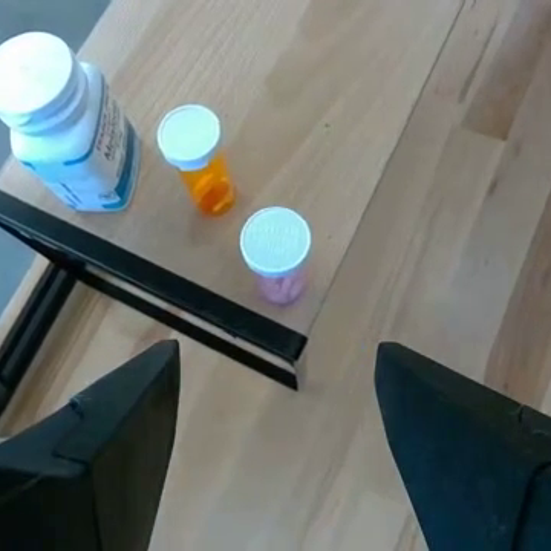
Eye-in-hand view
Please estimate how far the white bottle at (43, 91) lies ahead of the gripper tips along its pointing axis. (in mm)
About 106 mm.
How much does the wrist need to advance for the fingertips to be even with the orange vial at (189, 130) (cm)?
Roughly 11.3 cm ahead of the tips.
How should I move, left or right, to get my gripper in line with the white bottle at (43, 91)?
Confirmed: left.
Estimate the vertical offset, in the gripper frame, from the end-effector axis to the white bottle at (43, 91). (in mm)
The gripper should go 59 mm up.
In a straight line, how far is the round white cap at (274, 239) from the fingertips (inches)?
Looks like 3.3 in.
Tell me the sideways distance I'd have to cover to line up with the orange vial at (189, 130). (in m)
0.032 m to the left, approximately.
